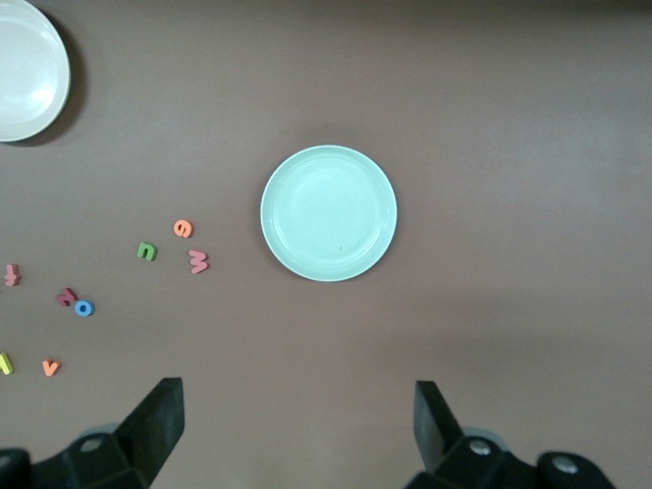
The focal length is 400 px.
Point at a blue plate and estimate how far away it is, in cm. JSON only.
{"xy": [329, 199], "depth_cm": 59.2}
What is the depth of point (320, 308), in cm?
61.6
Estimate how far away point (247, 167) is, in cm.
59.1
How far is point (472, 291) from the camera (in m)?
0.61
